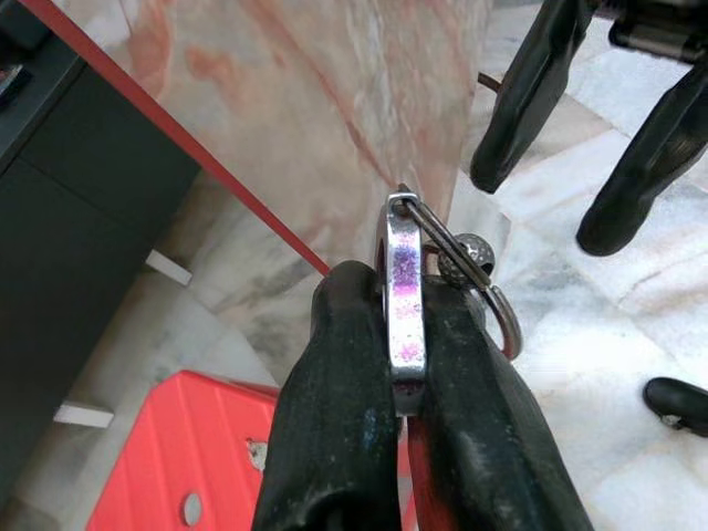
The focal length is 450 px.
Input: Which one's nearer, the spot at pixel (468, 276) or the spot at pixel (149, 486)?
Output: The spot at pixel (468, 276)
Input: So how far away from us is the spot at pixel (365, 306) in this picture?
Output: 7.5 centimetres
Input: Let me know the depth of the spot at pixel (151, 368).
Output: 109.4 centimetres
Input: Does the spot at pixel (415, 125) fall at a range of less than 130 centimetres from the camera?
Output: Yes
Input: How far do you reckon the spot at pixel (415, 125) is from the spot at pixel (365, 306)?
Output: 60.7 centimetres
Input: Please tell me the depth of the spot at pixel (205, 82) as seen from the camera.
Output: 30.3 centimetres
